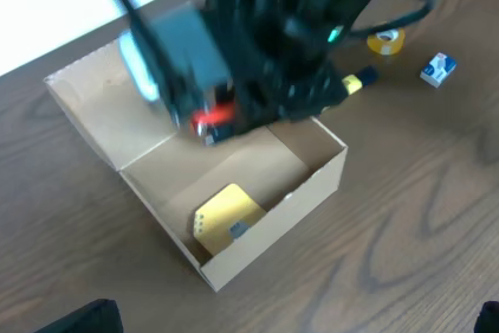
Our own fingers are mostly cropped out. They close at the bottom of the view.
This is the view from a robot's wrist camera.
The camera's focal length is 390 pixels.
### How far should the hand move laterally to line up with the unclosed cardboard box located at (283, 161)?
left by 1.6 cm

### How far should the end effector advance along its axis to be level with the unclosed cardboard box?
39.5 cm

